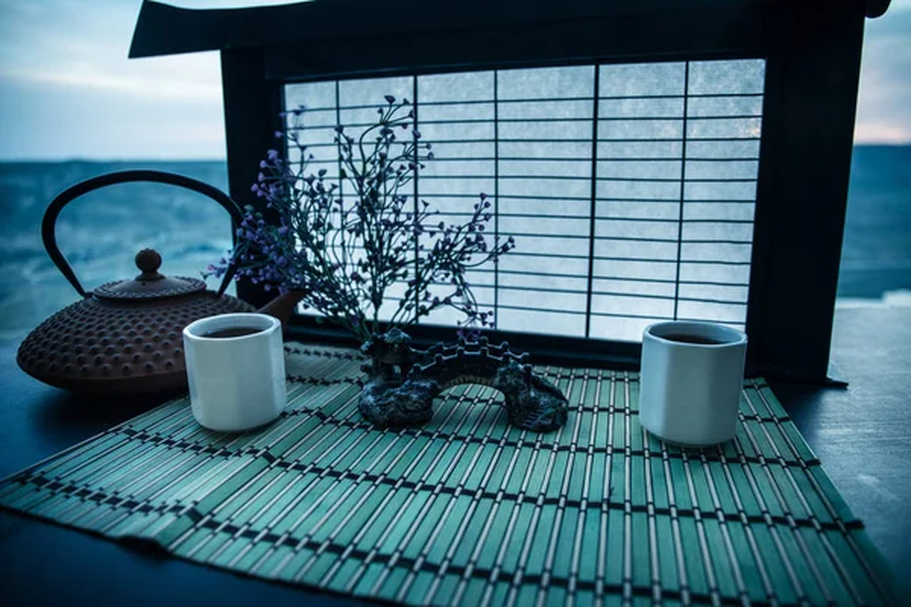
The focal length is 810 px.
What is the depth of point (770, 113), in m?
0.566
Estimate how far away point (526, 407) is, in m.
0.502
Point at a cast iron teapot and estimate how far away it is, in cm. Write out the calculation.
Location: (123, 313)
Edges: (75, 389), (205, 185)
Size in the image = sqrt((205 - 75)**2 + (389 - 185)**2) = 242 px
True size ~ 15.8 cm
Depth = focal length * true size / size in the image = 810 * 15.8 / 242 = 52.9 cm
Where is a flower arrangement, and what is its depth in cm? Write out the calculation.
Location: (363, 229)
Edges: (254, 190), (494, 260)
Size in the image = sqrt((494 - 254)**2 + (260 - 190)**2) = 250 px
True size ~ 17.1 cm
Depth = focal length * true size / size in the image = 810 * 17.1 / 250 = 55.4 cm
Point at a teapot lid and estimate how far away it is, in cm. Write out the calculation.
Location: (149, 283)
Edges: (93, 292), (202, 281)
Size in the image = sqrt((202 - 93)**2 + (292 - 281)**2) = 110 px
True size ~ 7.6 cm
Depth = focal length * true size / size in the image = 810 * 7.6 / 110 = 56.0 cm
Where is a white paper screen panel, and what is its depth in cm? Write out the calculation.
Location: (586, 182)
Edges: (286, 105), (750, 228)
Size in the image = sqrt((750 - 286)**2 + (228 - 105)**2) = 480 px
True size ~ 37.5 cm
Depth = focal length * true size / size in the image = 810 * 37.5 / 480 = 63.3 cm
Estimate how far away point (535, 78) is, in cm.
62.4
